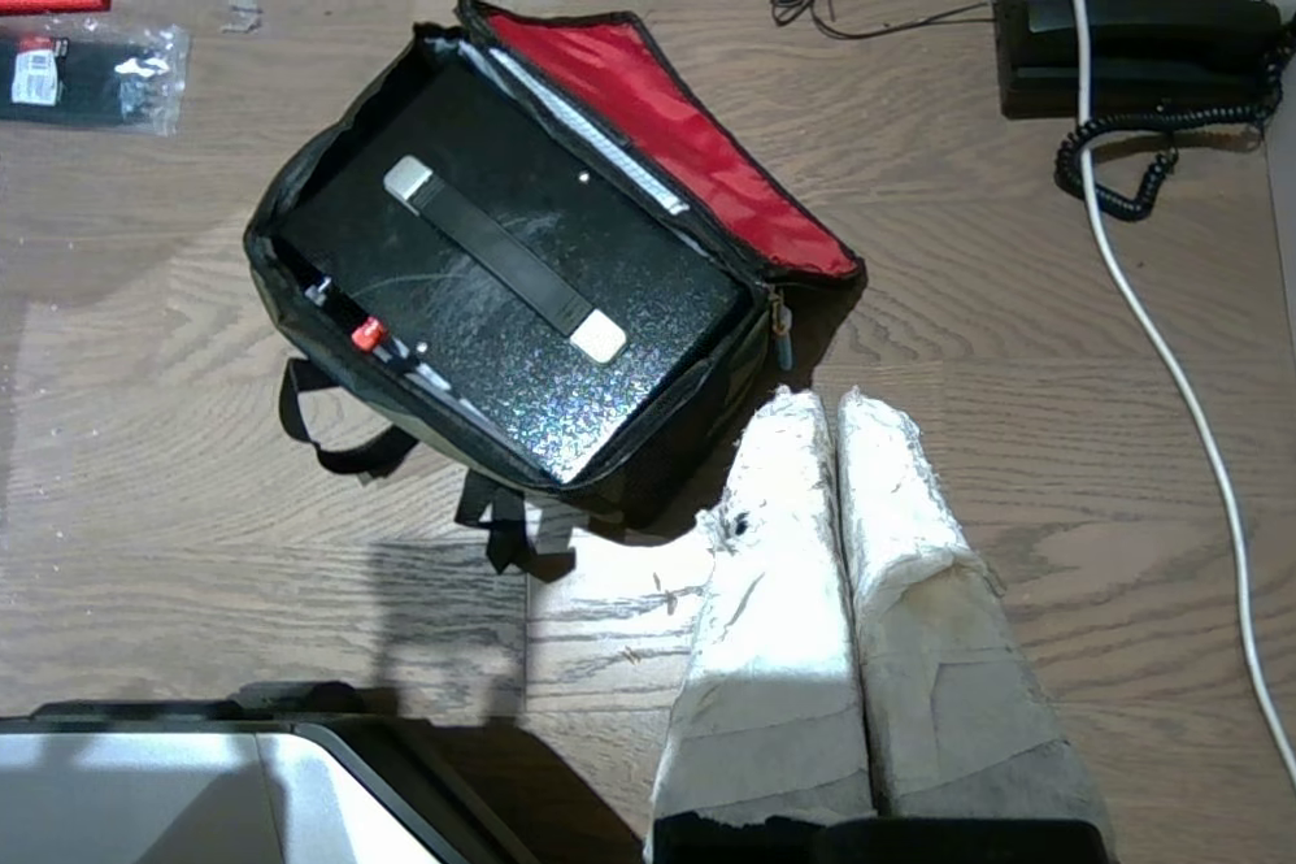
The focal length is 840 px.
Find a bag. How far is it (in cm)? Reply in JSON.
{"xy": [696, 406], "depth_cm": 53.2}
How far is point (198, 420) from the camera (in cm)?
68.3
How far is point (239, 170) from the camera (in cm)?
72.1
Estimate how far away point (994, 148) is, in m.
0.707
